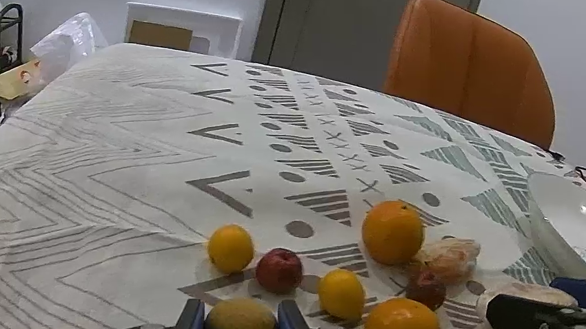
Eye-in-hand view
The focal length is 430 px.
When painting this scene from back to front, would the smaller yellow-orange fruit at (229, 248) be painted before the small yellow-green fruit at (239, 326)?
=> yes
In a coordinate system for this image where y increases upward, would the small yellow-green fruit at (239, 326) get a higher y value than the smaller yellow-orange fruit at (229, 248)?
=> no
